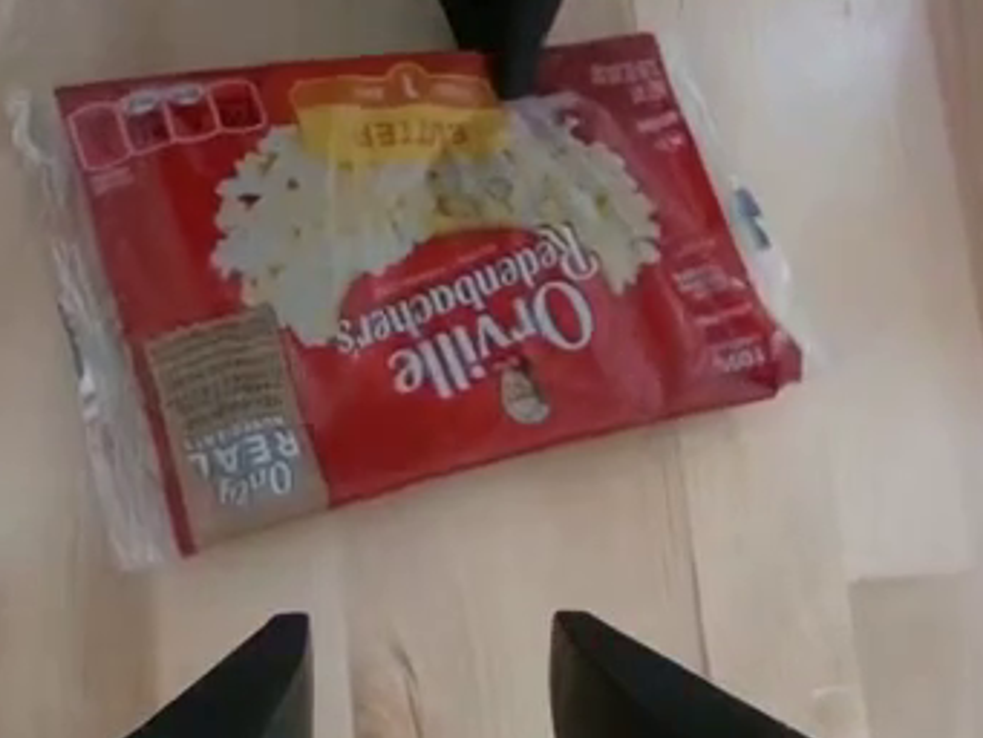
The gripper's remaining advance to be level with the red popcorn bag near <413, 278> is 4.6 in.
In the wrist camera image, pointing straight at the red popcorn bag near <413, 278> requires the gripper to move up.
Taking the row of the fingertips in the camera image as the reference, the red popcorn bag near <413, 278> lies above it.
